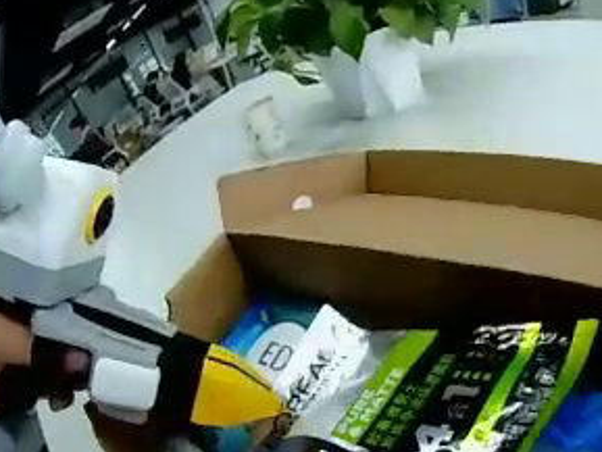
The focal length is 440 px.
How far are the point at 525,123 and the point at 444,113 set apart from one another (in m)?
0.130

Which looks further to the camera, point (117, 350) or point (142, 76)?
point (142, 76)

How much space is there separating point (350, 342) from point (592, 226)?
0.538ft

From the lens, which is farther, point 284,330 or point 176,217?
point 176,217

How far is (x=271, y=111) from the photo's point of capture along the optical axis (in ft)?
2.313

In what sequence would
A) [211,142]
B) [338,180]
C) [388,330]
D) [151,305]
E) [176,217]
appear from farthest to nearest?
[211,142], [176,217], [151,305], [338,180], [388,330]

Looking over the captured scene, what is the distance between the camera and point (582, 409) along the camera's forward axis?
11.9 cm

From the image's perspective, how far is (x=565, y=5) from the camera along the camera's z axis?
3.751m

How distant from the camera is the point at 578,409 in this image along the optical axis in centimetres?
12.0

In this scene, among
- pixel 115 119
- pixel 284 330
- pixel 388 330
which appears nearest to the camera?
pixel 388 330

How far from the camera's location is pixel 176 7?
19.902ft

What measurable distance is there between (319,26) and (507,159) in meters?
0.366

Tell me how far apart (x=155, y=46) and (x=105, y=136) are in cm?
164.6

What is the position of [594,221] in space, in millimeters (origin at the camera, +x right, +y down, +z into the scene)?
(186, -10, 240)

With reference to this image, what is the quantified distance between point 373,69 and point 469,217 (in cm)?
39.4

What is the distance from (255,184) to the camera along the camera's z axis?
1.071 feet

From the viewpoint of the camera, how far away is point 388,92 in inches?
24.49

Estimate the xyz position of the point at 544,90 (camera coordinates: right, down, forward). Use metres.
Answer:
(0.299, -0.194, 0.501)

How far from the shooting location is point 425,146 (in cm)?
48.4

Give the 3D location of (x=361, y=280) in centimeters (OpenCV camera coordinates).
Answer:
(3.1, 2.8, 22.2)

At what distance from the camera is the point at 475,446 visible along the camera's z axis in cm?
11.4

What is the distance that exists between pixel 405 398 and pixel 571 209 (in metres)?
0.193
